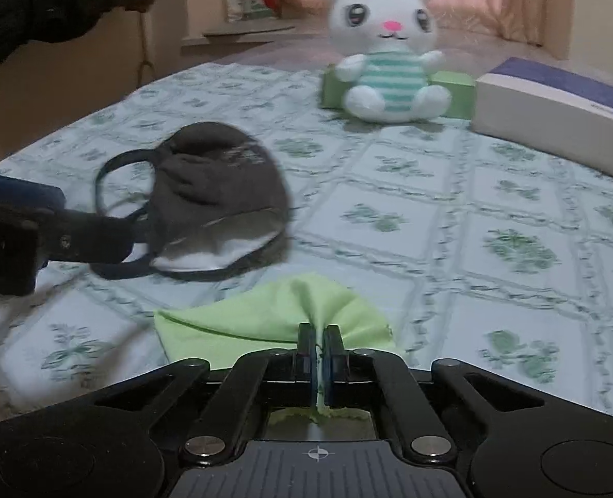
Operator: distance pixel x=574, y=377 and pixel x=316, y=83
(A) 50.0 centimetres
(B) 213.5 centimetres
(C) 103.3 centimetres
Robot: (A) 50.0 centimetres
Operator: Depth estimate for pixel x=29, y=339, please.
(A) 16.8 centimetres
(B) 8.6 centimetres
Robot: (A) 16.8 centimetres
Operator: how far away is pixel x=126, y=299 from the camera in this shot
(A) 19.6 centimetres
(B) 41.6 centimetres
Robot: (A) 19.6 centimetres
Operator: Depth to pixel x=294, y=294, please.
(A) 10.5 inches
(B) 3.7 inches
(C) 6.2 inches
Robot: (C) 6.2 inches
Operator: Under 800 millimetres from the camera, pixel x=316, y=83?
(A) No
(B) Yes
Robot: (B) Yes
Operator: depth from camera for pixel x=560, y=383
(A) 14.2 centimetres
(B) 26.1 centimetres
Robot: (A) 14.2 centimetres
